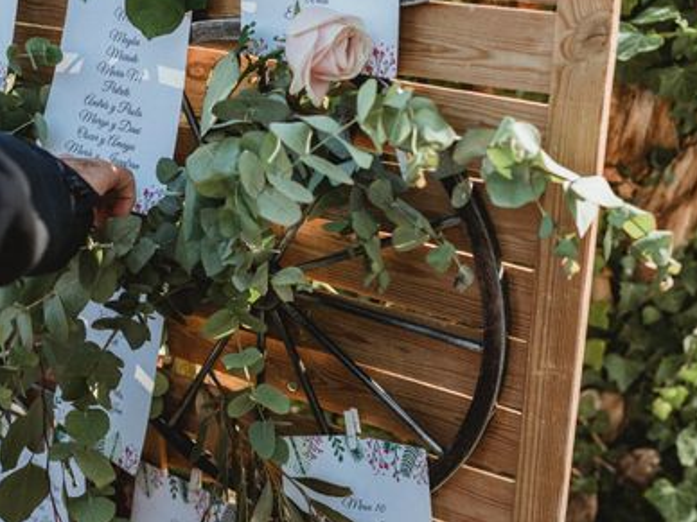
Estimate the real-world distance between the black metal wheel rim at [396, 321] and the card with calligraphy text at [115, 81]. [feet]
1 foot

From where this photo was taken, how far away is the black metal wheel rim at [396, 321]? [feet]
4 feet

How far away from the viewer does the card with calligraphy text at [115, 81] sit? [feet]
5 feet

